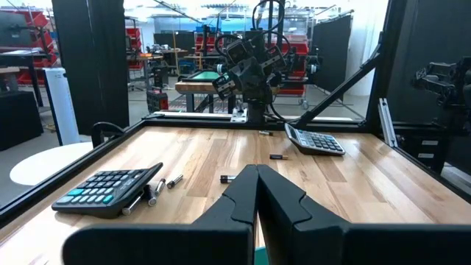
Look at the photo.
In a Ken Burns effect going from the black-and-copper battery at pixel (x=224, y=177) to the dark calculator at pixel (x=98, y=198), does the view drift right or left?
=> Left
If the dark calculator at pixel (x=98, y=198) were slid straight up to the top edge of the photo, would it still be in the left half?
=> Yes
